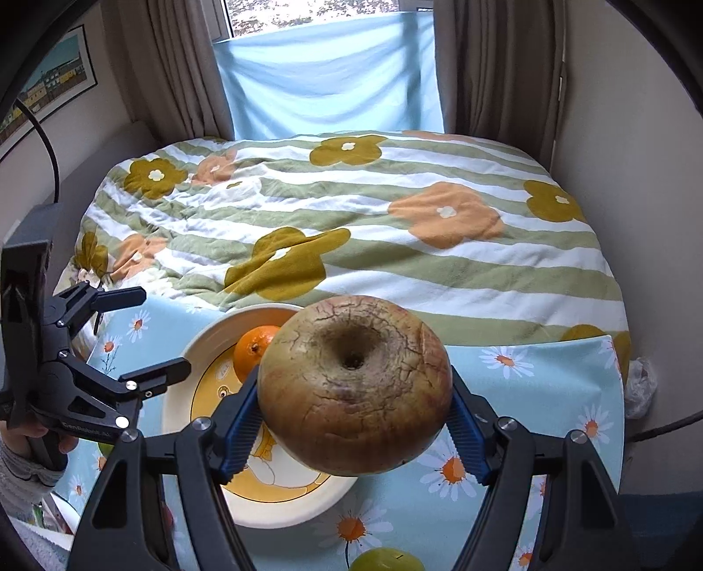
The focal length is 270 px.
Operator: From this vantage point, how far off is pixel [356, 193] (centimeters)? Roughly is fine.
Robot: 69 centimeters
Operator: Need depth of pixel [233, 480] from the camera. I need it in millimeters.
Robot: 178 millimeters
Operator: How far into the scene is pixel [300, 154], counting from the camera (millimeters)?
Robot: 856 millimeters
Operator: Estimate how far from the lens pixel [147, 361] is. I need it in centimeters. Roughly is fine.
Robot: 26 centimeters
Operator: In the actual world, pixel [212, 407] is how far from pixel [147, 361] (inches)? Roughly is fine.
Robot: 5 inches
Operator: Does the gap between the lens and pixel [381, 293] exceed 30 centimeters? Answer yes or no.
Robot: Yes
